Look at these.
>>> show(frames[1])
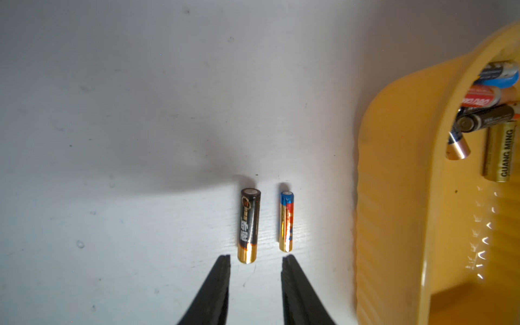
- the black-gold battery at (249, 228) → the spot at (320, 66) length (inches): 4.5
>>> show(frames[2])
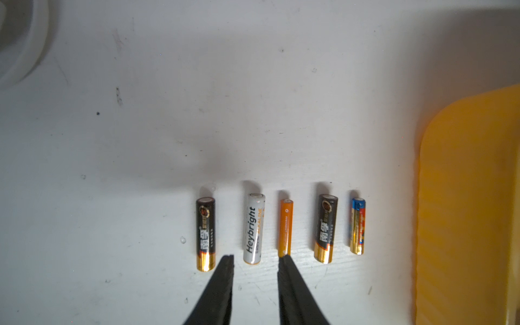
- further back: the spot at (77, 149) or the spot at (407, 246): spot at (407, 246)
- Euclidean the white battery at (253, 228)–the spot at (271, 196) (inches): 1.1
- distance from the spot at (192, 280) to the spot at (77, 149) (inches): 5.0
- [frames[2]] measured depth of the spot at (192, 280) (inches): 5.8
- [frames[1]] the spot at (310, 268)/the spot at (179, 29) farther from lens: spot at (310, 268)
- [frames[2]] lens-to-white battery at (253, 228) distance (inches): 5.3
